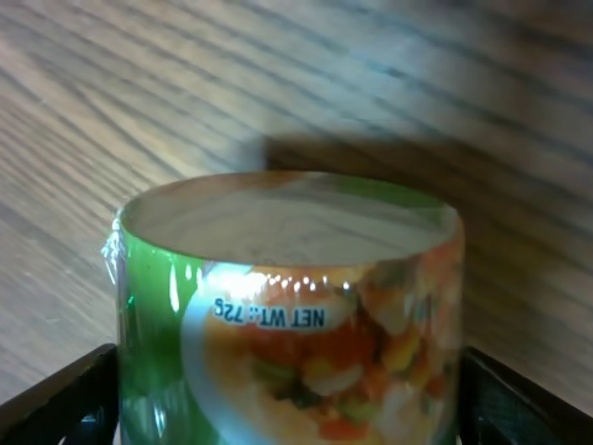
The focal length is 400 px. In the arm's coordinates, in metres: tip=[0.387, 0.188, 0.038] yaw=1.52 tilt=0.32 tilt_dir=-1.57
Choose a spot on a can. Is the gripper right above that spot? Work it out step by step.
Can: pixel (285, 270)
Spot straight below the gripper: (328, 273)
Error right in the picture ~ 0.006 m (measured in the arm's xy plane; from this camera angle, the point appears left of the landing spot)
Error up in the picture ~ 0.038 m
Picture right, in the arm's axes = (cos(yaw), sin(yaw)) = (cos(1.52), sin(1.52)) = (0.051, 0.999)
Picture up, in the arm's axes = (-sin(yaw), cos(yaw)) = (-0.999, 0.051)
Move = error right * picture right + error up * picture up = 0.006 * (0.051, 0.999) + 0.038 * (-0.999, 0.051) = (-0.038, 0.008) m
Target = tip + move = (0.387, 0.188) + (-0.038, 0.008) = (0.349, 0.196) m
Distance to move = sqrt((-0.038)**2 + 0.008**2) = 0.039 m
Lined up (within 0.02 m)? 0.039 >= 0.02, so no
